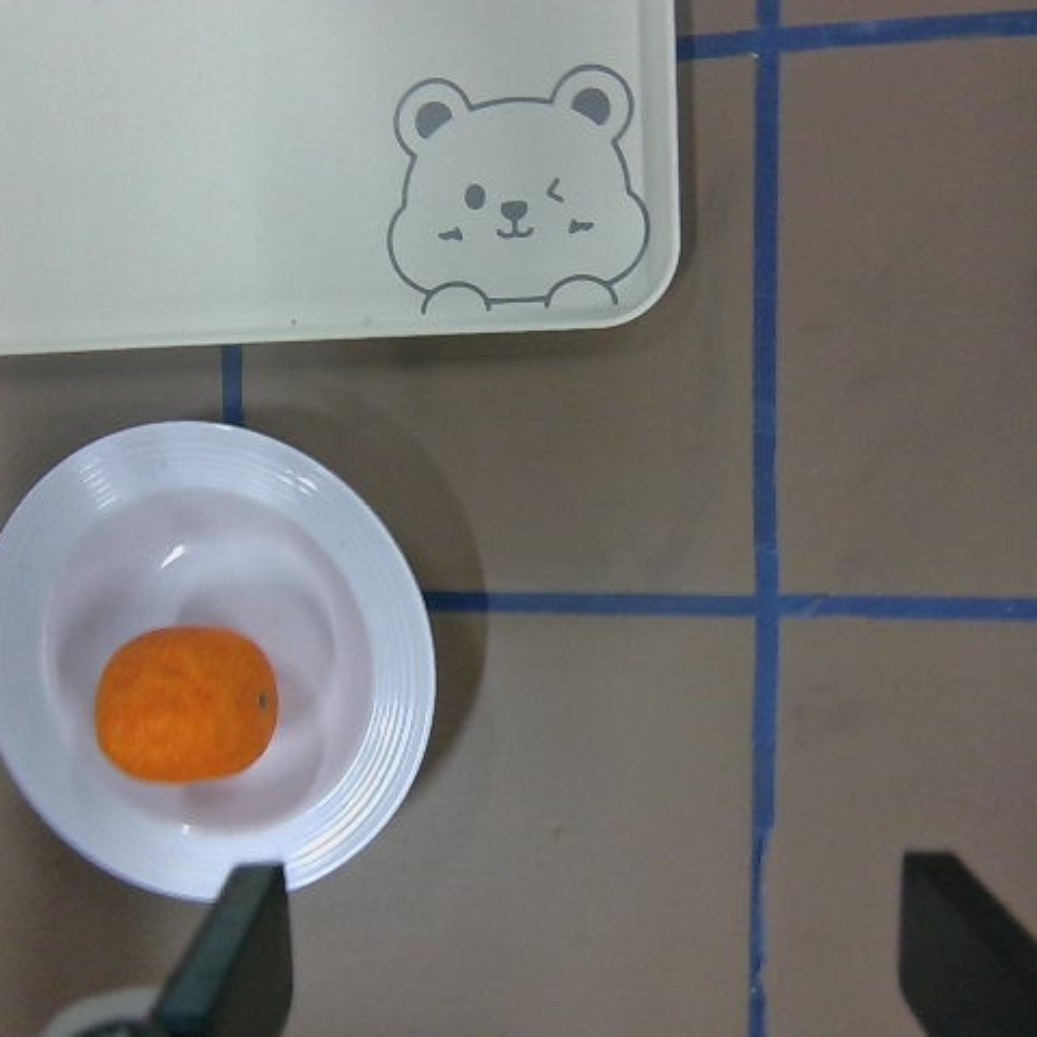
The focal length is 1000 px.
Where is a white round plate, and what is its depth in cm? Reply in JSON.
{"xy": [176, 523], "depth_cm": 46.5}
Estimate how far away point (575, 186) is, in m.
0.43
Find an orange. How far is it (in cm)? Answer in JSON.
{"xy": [186, 692], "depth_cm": 42.0}
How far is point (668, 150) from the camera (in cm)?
42.7
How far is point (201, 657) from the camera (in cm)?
42.8
